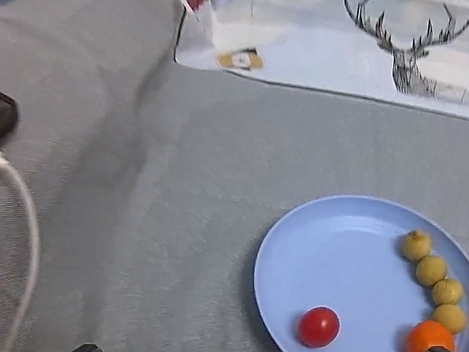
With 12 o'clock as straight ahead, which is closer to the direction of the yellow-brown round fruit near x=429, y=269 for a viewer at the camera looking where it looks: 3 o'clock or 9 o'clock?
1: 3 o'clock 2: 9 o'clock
1
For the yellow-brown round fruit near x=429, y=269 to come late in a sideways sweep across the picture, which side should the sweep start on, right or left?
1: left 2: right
1
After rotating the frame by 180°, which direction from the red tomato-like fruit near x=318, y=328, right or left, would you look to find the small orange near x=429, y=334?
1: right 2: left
2
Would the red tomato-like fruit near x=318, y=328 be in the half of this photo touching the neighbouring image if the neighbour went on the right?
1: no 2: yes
2
